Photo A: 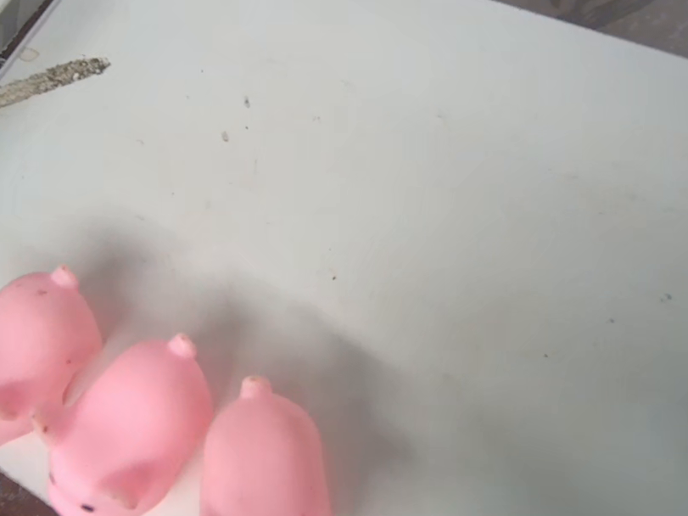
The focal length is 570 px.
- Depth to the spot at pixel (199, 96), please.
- Approximately 197 mm
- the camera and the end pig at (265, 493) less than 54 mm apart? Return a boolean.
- False
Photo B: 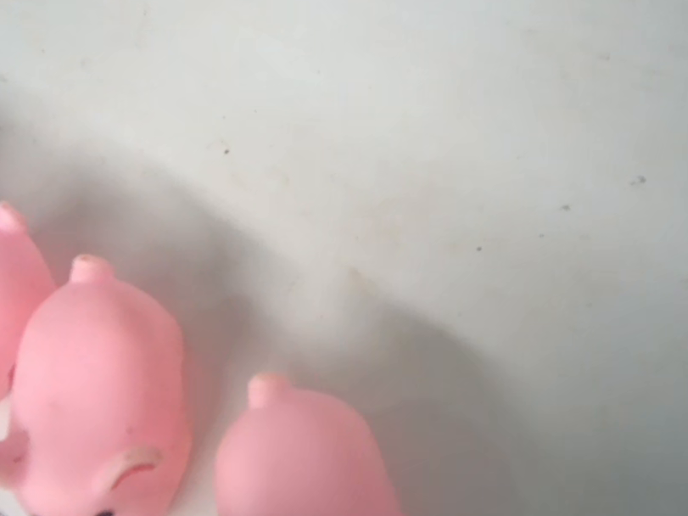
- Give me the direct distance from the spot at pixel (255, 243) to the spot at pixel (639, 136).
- Approximately 88 mm
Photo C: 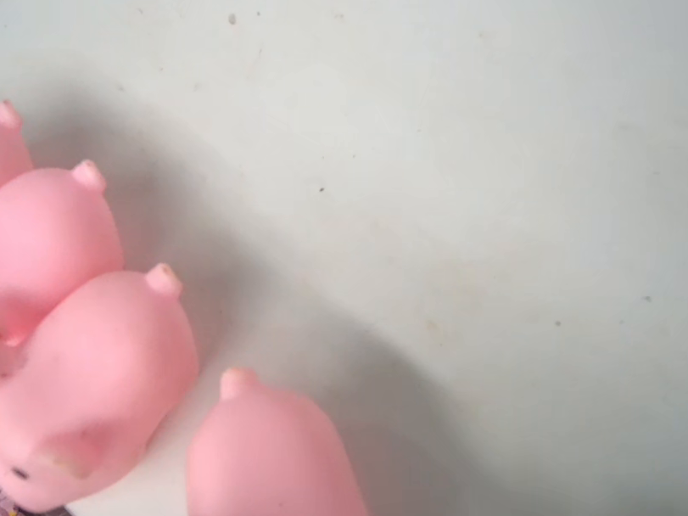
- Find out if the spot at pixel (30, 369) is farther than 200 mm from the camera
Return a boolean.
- False
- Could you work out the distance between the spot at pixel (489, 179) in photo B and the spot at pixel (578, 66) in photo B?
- Approximately 34 mm
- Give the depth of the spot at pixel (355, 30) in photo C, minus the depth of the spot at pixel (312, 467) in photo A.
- 27 mm
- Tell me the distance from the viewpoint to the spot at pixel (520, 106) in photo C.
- Approximately 149 mm
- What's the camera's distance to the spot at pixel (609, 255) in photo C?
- Approximately 133 mm
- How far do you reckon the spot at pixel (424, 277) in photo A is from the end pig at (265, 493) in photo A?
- Approximately 72 mm
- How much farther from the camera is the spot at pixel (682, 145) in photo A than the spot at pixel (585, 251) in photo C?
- 43 mm
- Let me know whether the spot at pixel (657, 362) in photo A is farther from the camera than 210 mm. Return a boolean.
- False
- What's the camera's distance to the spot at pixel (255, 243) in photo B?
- Approximately 129 mm
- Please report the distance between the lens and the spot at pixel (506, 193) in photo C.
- Approximately 140 mm
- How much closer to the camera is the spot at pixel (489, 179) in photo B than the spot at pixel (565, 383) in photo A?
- 28 mm
